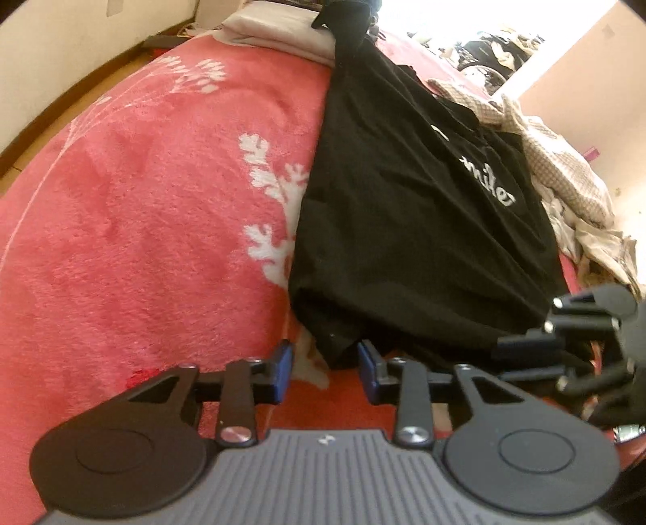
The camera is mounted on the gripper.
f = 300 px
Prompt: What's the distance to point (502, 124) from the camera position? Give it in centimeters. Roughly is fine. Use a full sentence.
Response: The distance from the camera to point (502, 124) is 56cm.

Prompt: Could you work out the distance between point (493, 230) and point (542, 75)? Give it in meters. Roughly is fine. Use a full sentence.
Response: Measured point to point, point (493, 230) and point (542, 75) are 1.84m apart.

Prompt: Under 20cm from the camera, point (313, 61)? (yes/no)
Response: No.

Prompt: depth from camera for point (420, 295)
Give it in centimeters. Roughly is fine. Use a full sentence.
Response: The range from the camera to point (420, 295) is 22cm.

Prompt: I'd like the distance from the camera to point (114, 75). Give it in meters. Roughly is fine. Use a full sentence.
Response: Point (114, 75) appears at a camera distance of 0.78m.

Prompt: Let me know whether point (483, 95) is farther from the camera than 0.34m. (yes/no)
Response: Yes.

